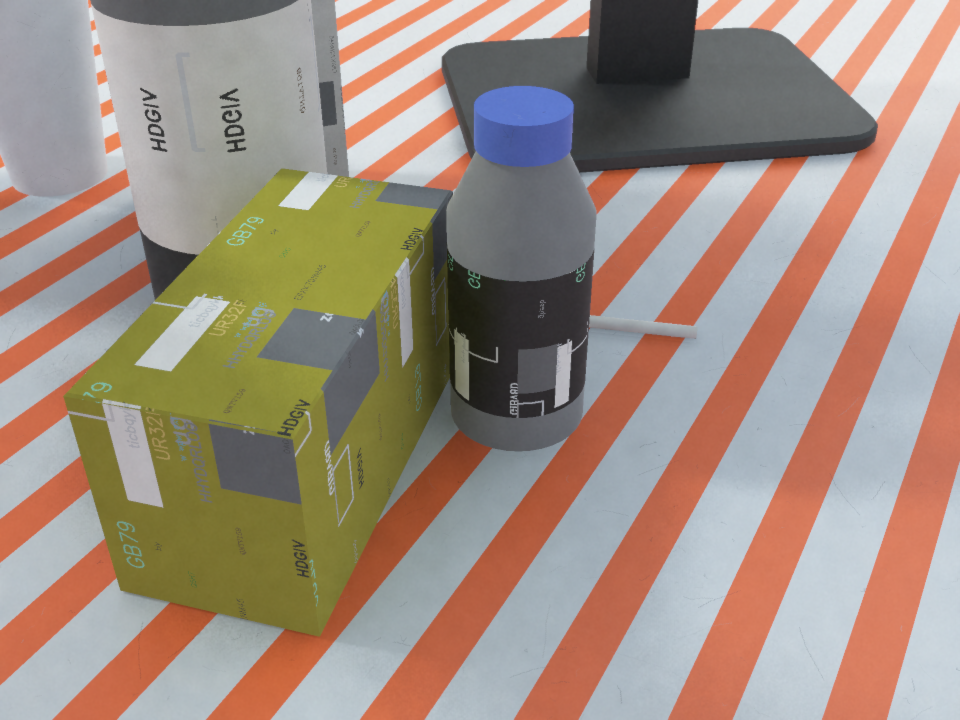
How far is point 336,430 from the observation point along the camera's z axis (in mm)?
294

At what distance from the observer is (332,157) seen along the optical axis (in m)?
0.48

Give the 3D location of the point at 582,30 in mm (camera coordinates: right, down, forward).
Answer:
(68, -218, 715)

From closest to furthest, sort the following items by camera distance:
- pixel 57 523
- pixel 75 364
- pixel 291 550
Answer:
pixel 291 550
pixel 57 523
pixel 75 364

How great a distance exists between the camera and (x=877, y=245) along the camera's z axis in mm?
487

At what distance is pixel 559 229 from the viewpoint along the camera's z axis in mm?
328

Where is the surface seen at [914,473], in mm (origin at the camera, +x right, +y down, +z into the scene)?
(147, 38, 365)

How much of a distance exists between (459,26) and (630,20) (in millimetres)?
163

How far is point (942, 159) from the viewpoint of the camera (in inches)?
21.97

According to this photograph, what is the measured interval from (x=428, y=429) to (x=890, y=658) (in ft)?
0.55

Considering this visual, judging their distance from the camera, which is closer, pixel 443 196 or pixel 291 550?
pixel 291 550

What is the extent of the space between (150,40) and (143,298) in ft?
0.42

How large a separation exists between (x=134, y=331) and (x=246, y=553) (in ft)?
0.23

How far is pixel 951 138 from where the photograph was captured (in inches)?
22.77

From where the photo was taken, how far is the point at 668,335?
0.43 metres

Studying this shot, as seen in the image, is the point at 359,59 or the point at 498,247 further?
the point at 359,59

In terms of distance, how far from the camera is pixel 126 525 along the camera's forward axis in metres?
0.30

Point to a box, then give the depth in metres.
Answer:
(271, 399), 0.276 metres
